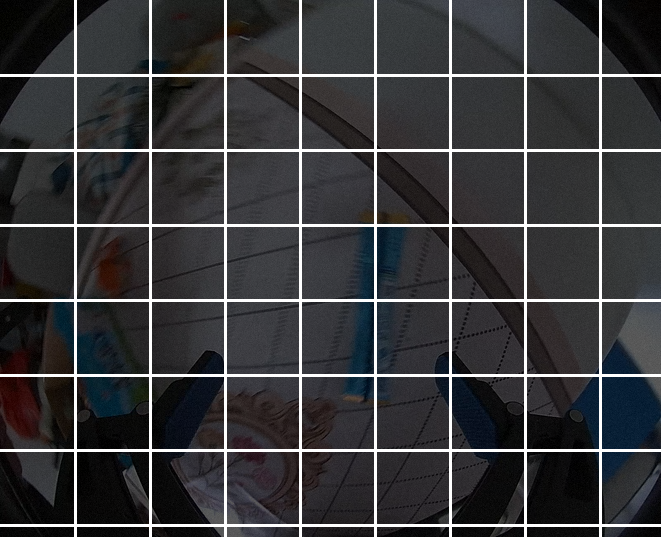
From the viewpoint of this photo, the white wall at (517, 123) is 20.6 centimeters away.
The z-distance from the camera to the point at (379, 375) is 23.4 centimeters.
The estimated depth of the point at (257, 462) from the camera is 26.1 centimeters.
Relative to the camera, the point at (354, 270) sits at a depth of 24.1 centimeters.
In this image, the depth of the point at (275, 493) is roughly 25.9 centimeters.
